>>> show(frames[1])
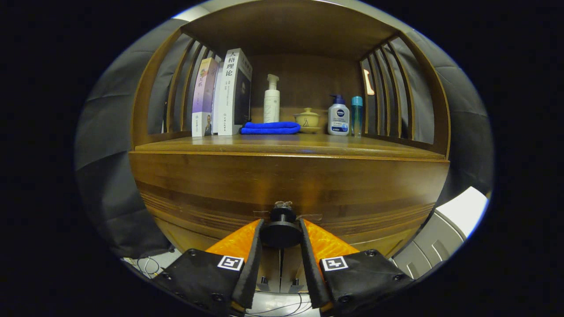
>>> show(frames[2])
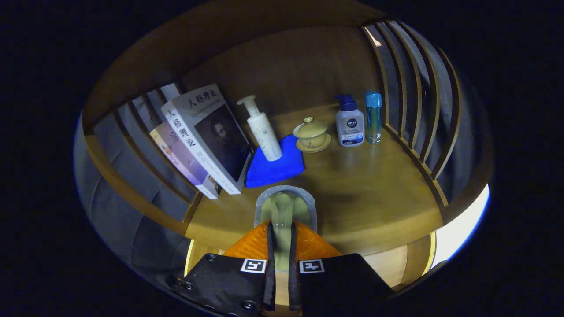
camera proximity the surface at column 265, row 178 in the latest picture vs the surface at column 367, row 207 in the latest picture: The surface at column 367, row 207 in the latest picture.
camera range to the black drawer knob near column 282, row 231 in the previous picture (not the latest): 4.3 in.
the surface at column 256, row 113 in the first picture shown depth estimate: 17.4 in.
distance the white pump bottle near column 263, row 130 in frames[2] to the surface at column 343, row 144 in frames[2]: 7.1 in.
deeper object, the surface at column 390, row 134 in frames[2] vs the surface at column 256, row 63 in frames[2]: The surface at column 390, row 134 in frames[2].
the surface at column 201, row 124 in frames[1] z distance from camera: 10.5 in.
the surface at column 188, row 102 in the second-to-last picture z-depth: 10.5 in.
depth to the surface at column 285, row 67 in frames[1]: 15.6 in.
